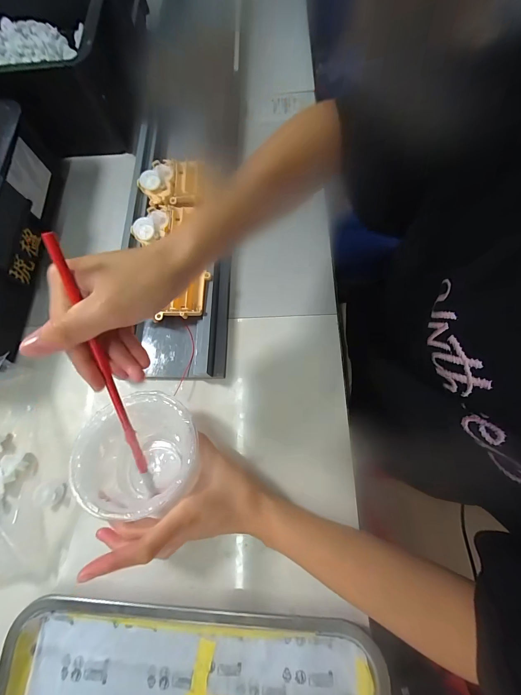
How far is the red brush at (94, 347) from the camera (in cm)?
23.0
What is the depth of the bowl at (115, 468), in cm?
29.2
